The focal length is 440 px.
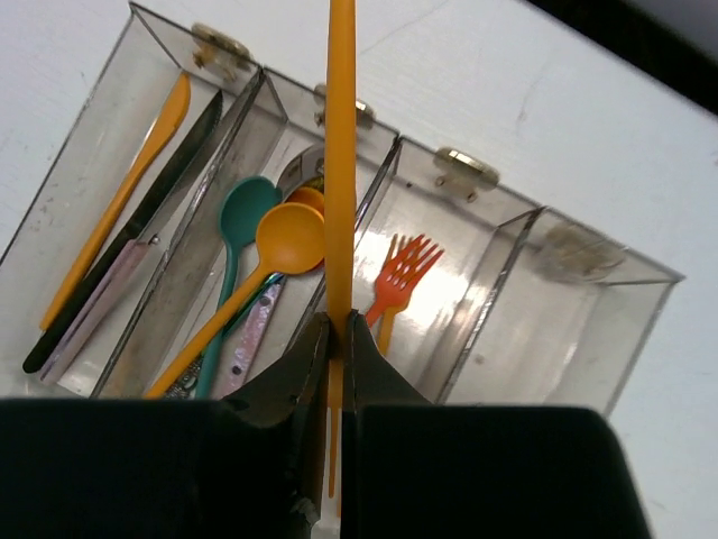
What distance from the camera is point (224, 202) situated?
0.251 metres

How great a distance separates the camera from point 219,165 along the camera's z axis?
0.760 ft

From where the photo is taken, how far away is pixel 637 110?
28.8cm

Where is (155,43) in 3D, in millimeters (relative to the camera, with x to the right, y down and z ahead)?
(-124, -142, 264)

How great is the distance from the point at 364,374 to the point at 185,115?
10.29 inches

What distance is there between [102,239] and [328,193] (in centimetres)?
22.6

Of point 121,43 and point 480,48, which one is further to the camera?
point 480,48

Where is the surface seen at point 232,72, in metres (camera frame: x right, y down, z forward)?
(-0.076, -0.121, 0.260)

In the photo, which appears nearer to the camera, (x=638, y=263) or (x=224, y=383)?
(x=638, y=263)

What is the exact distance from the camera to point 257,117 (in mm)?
248

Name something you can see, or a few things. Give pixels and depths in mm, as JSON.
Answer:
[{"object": "orange knife", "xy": [123, 191], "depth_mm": 282}, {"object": "containers", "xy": [583, 326], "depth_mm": 282}, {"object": "black knife", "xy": [135, 225], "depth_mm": 279}, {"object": "orange spoon", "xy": [286, 241], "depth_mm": 254}, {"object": "red-orange fork", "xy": [392, 292], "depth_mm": 271}, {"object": "thin orange stick", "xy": [340, 157], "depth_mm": 114}]

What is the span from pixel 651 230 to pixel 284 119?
0.819 feet

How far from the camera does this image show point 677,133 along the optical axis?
28.7cm

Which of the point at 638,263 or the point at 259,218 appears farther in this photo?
the point at 259,218

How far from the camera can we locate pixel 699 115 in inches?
11.31

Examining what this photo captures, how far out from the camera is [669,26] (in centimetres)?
29.2

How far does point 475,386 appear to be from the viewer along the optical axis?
27.9 centimetres

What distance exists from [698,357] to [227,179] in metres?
0.314
